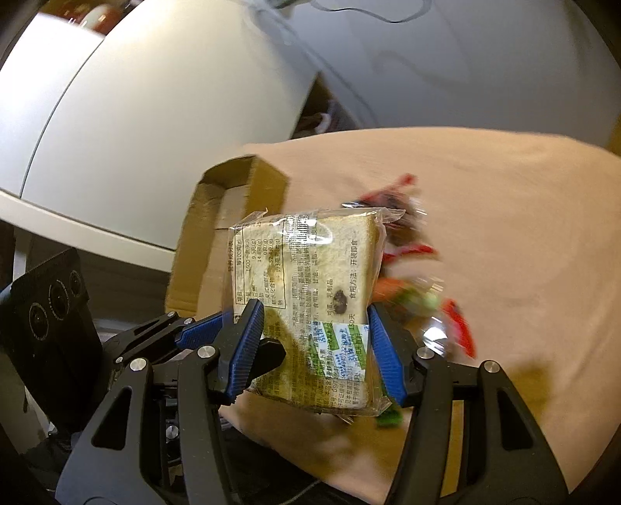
### So how far away from us is the spot at pixel (x=364, y=288) in this picture? Round it.
About 4 inches.

### Give the depth of the spot at pixel (x=179, y=241) relative to the camera. Round it.
About 13 inches.

### Of the two, the spot at pixel (x=283, y=440) and the spot at pixel (x=156, y=375), which one is farther back?
The spot at pixel (x=283, y=440).

### Looking at this photo, what's the depth of the spot at pixel (x=426, y=276)? Round it.
About 7 inches.

### Is the spot at pixel (x=297, y=443) more distant from the camera than 13 inches?
No.

